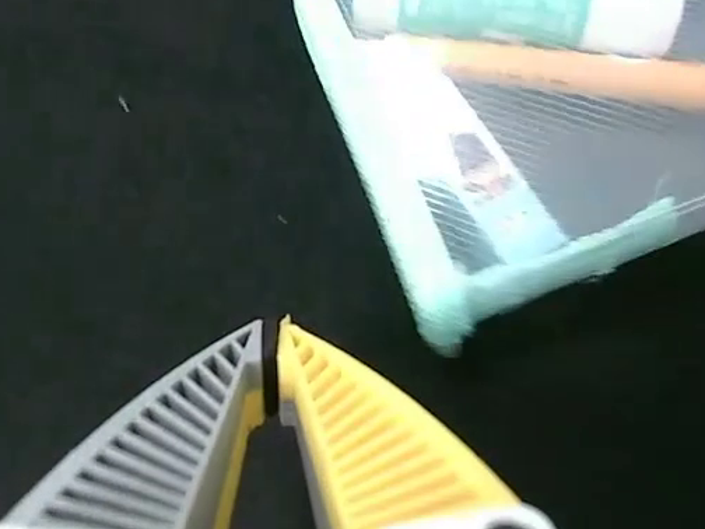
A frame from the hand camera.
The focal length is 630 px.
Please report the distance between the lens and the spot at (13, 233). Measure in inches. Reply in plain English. Relative to the camera, the spot at (13, 233) sits at a depth of 7.4 inches.
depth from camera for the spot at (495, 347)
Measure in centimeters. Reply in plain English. The range from the camera to the spot at (495, 347) is 16.9 centimeters.
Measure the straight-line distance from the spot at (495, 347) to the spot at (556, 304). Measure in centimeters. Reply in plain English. The 3D distance between the spot at (495, 347) and the spot at (556, 304) comes to 2.0 centimeters.
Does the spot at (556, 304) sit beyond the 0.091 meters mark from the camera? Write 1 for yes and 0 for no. 1
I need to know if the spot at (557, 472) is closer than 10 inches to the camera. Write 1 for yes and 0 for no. 1
